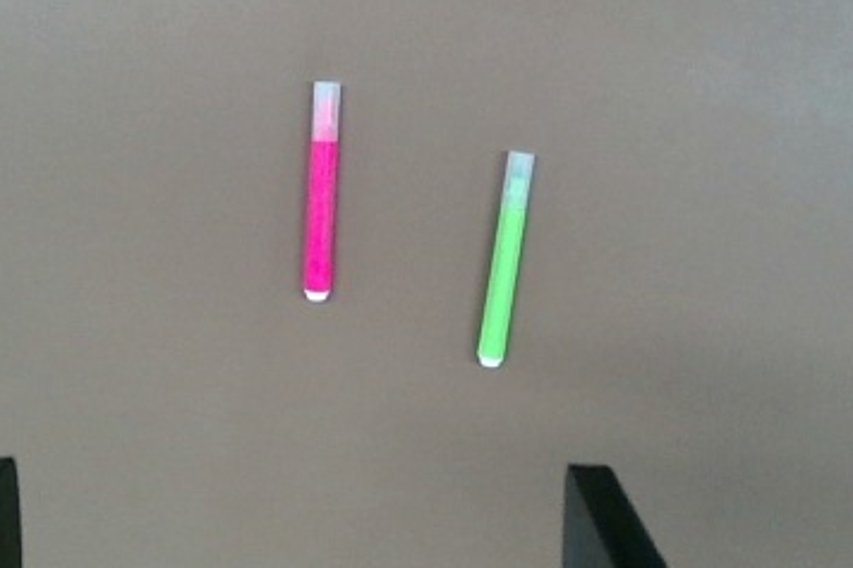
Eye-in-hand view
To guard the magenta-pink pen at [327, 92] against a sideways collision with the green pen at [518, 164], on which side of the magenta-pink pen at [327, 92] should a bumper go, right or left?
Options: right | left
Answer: right
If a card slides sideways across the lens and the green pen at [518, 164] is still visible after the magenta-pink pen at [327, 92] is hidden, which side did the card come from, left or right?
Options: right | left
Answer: left
